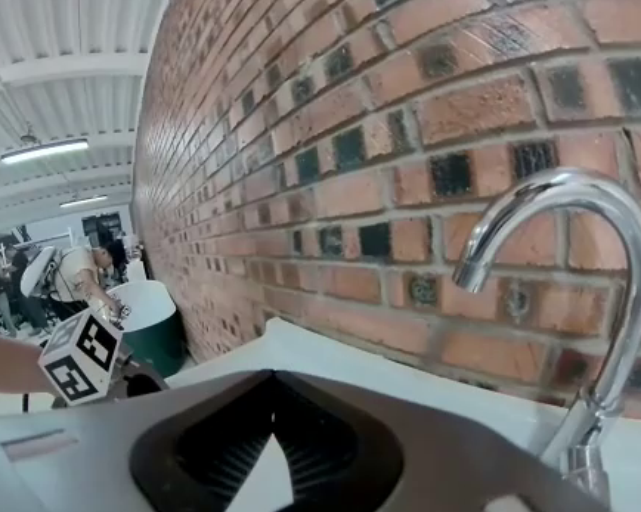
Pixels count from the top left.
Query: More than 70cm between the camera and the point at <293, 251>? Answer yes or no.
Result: No.
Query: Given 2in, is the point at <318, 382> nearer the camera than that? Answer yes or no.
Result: No.
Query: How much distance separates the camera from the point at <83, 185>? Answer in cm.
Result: Approximately 258.1cm.
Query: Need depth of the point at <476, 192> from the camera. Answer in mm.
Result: Roughly 200mm from the viewpoint.
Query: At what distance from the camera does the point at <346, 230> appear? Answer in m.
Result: Maybe 0.316m.
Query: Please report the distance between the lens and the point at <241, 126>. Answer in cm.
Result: Looks like 42.9cm.
